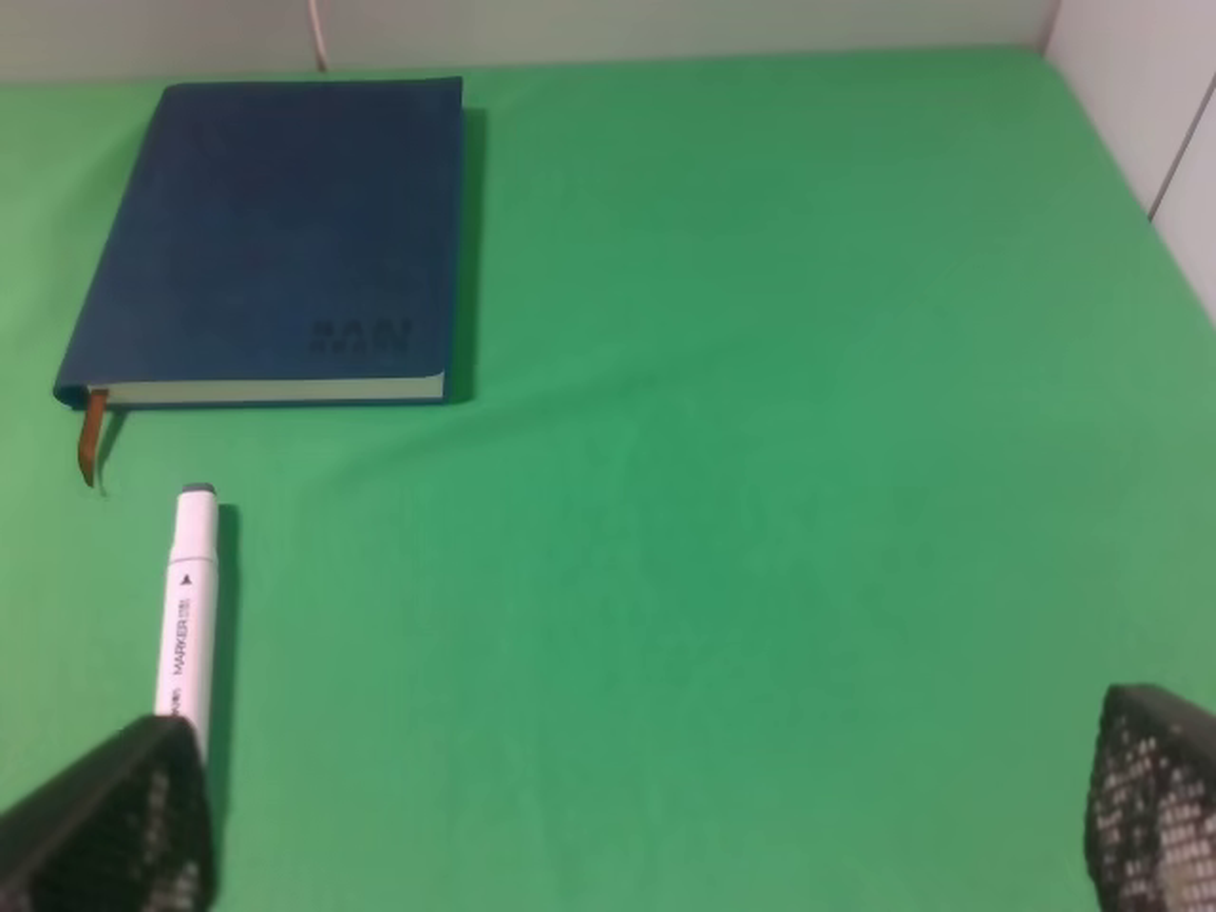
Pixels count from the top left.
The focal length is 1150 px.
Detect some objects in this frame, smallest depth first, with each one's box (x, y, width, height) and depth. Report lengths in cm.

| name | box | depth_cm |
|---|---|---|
| white marker | [156, 484, 62, 276] | 38.5 |
| dark blue notebook | [53, 80, 409, 328] | 52.5 |

